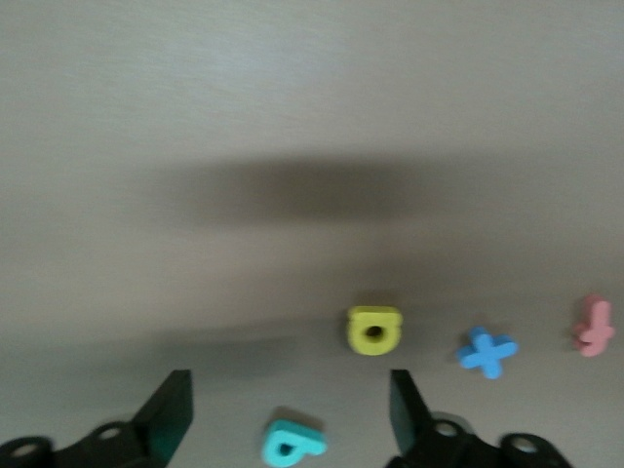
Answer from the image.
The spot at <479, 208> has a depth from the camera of 18 centimetres.
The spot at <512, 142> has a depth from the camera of 17 centimetres.
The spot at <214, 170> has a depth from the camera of 17 centimetres.
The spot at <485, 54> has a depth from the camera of 16 centimetres.
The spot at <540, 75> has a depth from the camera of 16 centimetres.
